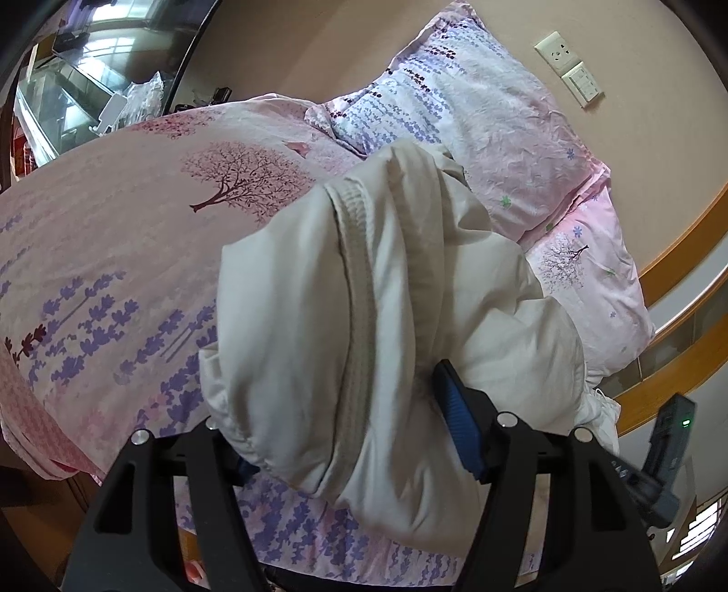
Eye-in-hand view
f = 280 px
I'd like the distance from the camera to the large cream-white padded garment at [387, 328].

The depth is 9.5 cm.

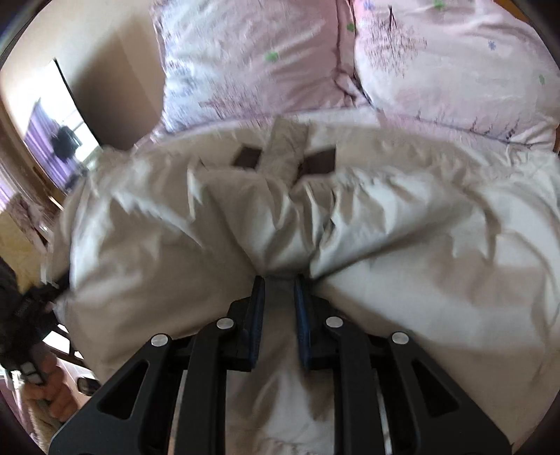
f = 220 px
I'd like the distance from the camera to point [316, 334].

The depth is 6.8 cm.

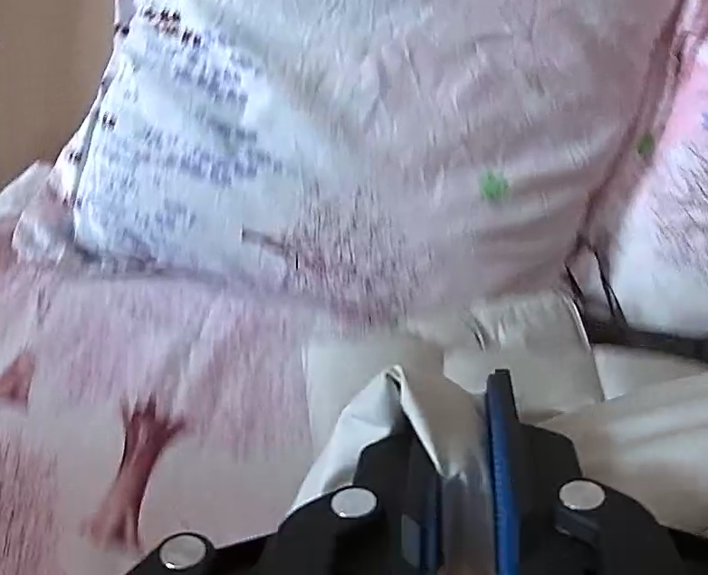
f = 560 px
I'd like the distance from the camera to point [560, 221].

The depth is 41.7 cm.

